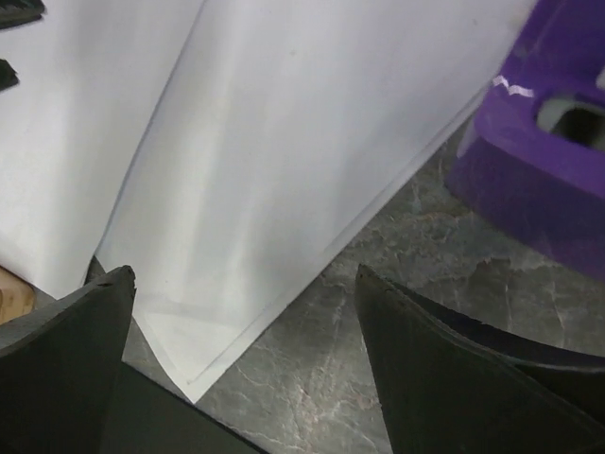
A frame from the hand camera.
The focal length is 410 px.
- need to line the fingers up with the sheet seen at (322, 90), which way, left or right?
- Right, no doubt.
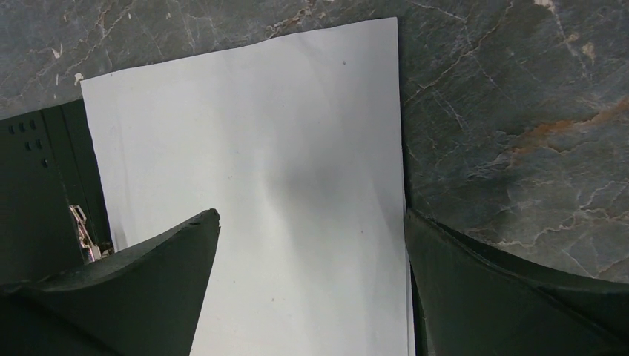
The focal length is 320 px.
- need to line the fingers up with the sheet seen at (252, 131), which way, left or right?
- Left, no doubt.
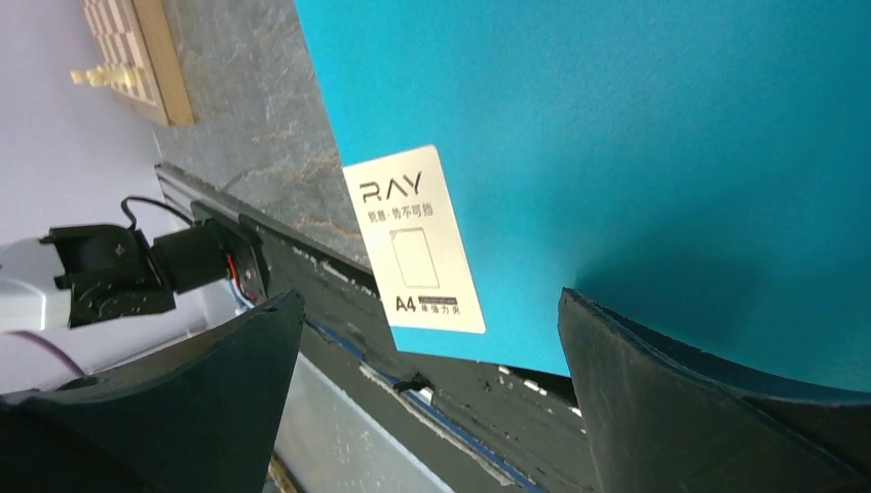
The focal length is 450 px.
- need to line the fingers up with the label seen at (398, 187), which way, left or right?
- Left, no doubt.
